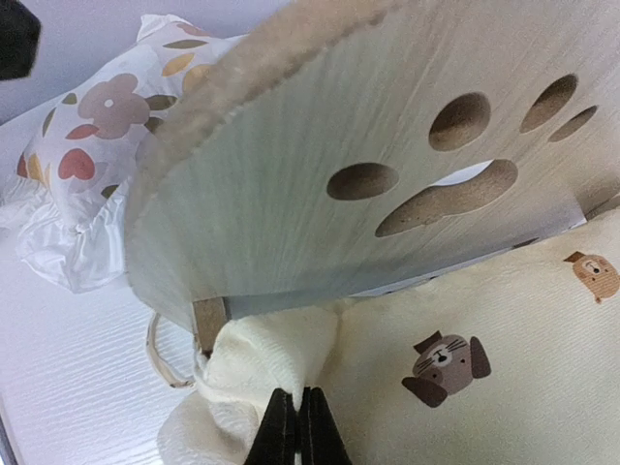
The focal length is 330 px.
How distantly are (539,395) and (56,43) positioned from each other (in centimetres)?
50.0

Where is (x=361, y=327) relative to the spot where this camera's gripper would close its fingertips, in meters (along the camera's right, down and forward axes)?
(0.021, -0.019, 0.018)

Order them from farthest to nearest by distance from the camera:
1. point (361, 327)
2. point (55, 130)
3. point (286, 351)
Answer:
1. point (55, 130)
2. point (361, 327)
3. point (286, 351)

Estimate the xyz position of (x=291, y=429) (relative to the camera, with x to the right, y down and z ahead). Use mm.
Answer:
(-3, 50, 75)

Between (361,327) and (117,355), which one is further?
(117,355)

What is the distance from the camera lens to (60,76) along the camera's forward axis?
1.032ft

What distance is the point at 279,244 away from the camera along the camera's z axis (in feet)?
0.283

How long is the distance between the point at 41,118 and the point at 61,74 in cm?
6.6

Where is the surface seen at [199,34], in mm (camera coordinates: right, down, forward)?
(-101, -192, 273)

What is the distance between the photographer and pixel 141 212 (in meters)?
0.061

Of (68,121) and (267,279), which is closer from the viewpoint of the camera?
(267,279)

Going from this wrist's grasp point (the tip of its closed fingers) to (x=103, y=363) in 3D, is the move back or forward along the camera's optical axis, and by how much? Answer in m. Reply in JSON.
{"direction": "forward", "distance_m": 0.122}

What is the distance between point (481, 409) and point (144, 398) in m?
0.229

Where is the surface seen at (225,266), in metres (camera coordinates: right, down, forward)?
(-0.022, 0.010, 0.092)

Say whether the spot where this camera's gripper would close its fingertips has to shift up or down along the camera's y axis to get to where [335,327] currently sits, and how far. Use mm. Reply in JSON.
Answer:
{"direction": "up", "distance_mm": 20}

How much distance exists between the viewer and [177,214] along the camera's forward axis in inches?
2.54

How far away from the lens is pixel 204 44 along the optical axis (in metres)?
0.265

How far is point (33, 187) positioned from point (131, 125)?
0.115m

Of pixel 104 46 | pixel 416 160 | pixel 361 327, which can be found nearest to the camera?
pixel 416 160

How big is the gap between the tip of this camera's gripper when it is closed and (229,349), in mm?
28

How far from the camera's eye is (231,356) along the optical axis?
0.306 ft

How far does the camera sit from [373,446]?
0.079 metres

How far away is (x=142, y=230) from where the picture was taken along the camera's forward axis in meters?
0.066

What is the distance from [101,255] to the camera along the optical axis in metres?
0.207

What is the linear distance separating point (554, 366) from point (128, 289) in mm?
276

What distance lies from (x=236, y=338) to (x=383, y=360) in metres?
0.047

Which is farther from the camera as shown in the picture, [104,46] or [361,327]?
[104,46]
